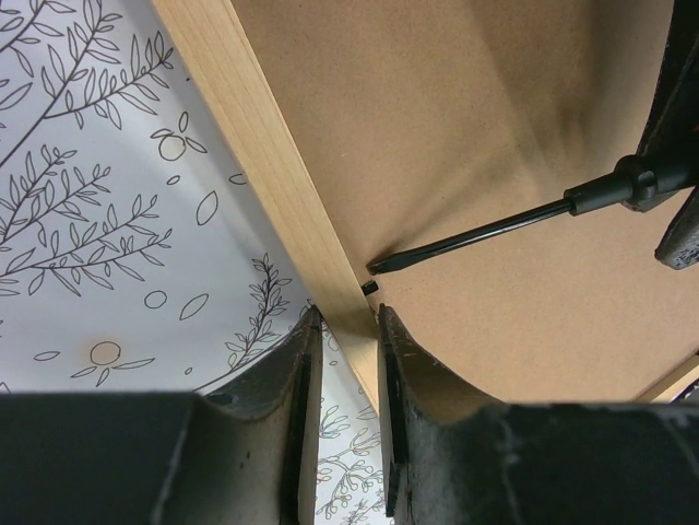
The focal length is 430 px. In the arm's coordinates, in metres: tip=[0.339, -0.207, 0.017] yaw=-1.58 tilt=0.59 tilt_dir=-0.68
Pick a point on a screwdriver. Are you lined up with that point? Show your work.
Screwdriver: pixel (639, 179)
Going straight down, the gripper lands at: (350, 320)
Offset right in the image ≈ 0.078 m
Offset up in the image ≈ 0.050 m
Image right, in the arm's axes = (cos(yaw), sin(yaw)) = (cos(-1.58), sin(-1.58)) = (-0.009, -1.000)
Image up, in the arm's axes = (-sin(yaw), cos(yaw)) = (1.000, -0.009)
Move = offset right × image right + offset up × image up = 0.078 × (-0.009, -1.000) + 0.050 × (1.000, -0.009) = (0.049, -0.078) m
Goal = tip + move = (0.339, -0.207) + (0.049, -0.078) = (0.388, -0.285) m
Distance to move = √(0.049² + (-0.078)²) = 0.092 m
Lined up (within 0.02 m)? 0.092 ≥ 0.02, so no
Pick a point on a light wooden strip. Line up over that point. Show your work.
Light wooden strip: pixel (208, 33)
Going straight down, the gripper lands at: (350, 320)
Offset right in the image ≈ -0.037 m
Offset up in the image ≈ 0.087 m
Image right, in the arm's axes = (cos(yaw), sin(yaw)) = (cos(-1.58), sin(-1.58)) = (-0.009, -1.000)
Image up, in the arm's axes = (-sin(yaw), cos(yaw)) = (1.000, -0.009)
Move = offset right × image right + offset up × image up = -0.037 × (-0.009, -1.000) + 0.087 × (1.000, -0.009) = (0.087, 0.036) m
Goal = tip + move = (0.339, -0.207) + (0.087, 0.036) = (0.426, -0.171) m
Distance to move = √(0.087² + 0.036²) = 0.094 m
Lined up before the move (within 0.02 m)? 0.094 ≥ 0.02, so no
